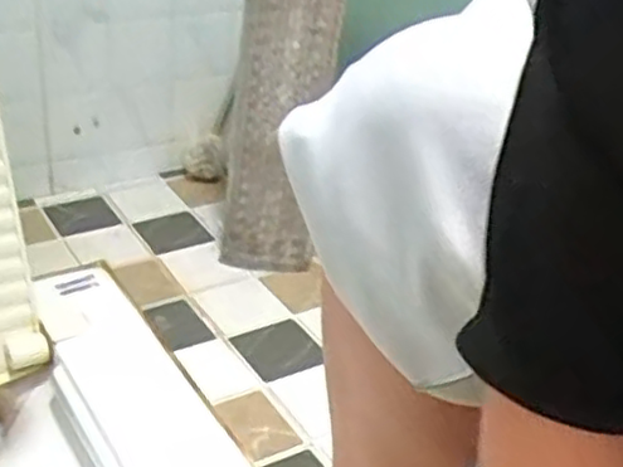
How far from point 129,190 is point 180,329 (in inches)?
15.11

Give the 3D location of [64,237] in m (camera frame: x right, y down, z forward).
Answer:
(-0.357, 0.005, 1.178)

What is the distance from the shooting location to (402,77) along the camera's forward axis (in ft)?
1.41

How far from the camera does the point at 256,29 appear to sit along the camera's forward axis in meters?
1.08

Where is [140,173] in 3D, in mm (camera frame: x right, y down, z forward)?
(-279, -99, 1339)

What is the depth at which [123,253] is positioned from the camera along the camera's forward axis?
1150 millimetres

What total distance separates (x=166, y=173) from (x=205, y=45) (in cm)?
22.9

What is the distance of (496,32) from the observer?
0.42 meters

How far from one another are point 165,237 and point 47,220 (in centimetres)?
18.1

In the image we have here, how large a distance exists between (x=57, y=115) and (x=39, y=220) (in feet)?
0.53

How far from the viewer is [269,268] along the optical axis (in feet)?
3.72

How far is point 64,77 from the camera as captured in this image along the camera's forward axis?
1204 millimetres

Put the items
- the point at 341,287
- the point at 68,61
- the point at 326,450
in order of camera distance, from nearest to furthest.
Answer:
the point at 341,287
the point at 326,450
the point at 68,61

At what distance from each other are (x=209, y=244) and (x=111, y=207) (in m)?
0.20

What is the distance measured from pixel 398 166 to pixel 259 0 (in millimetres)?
723

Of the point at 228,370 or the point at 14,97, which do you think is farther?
the point at 14,97

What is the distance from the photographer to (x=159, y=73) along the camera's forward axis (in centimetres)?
135.5

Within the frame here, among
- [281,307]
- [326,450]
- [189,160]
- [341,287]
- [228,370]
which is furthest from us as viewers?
[189,160]

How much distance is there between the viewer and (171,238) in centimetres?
119.9

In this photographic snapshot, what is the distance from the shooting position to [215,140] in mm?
1313

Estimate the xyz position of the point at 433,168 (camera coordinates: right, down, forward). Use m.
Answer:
(0.059, -0.031, 0.409)

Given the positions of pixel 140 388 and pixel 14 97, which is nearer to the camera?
pixel 140 388

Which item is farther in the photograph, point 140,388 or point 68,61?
point 68,61
